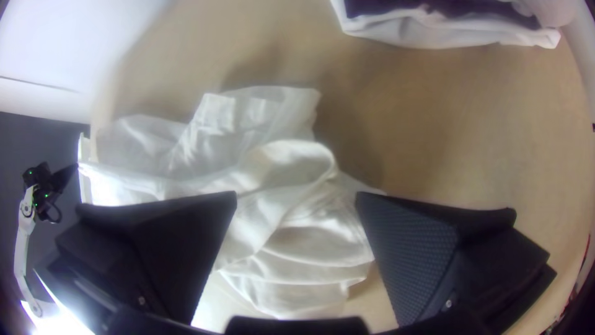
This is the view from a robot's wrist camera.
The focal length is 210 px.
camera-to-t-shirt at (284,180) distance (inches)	5.6
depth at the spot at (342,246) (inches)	5.1
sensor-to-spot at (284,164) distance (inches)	5.6
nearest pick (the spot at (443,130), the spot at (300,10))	spot at (443,130)
